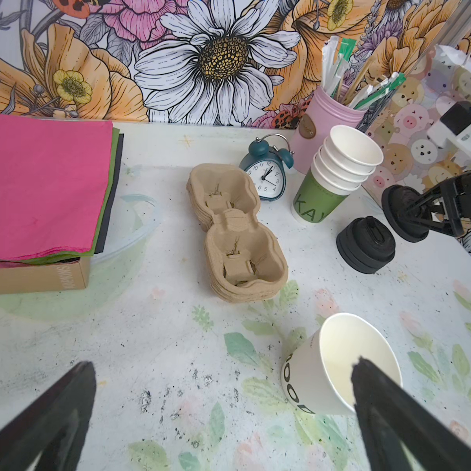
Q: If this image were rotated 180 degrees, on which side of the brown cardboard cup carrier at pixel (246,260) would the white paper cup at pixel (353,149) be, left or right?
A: left
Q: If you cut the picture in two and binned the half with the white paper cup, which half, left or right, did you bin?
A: right
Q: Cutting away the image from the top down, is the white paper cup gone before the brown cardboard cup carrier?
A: yes
